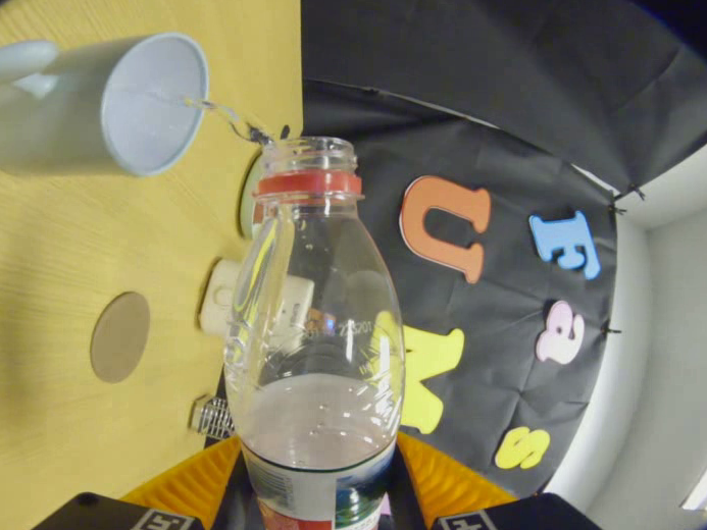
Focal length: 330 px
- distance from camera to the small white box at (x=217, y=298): 47 cm
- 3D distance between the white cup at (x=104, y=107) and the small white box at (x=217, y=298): 42 cm
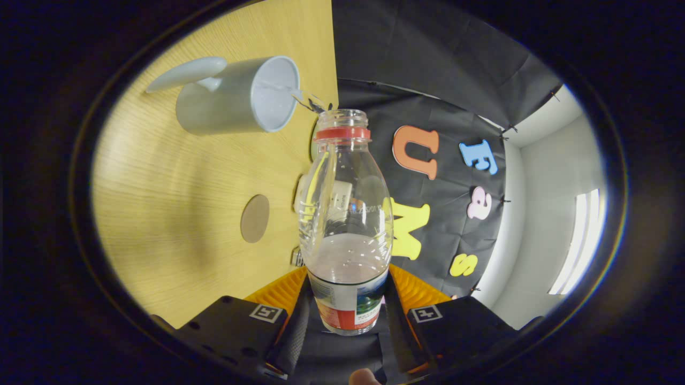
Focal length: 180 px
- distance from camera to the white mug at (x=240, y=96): 8 cm
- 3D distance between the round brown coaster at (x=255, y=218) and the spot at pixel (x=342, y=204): 34 cm
